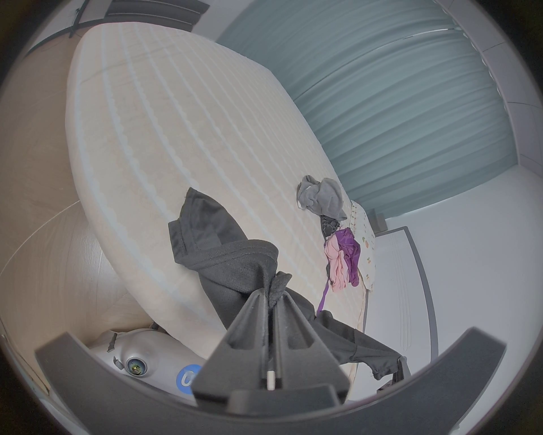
camera to the point at 263,112 distance pls
[metres] Leave out the unit.
Answer: 0.567
Between the point at 196,101 and the point at 156,318, what's the distance? [metres] Leave out the unit.
Answer: 0.502
Is the point at 275,90 or is the point at 180,312 the farther one from the camera?
Answer: point at 275,90
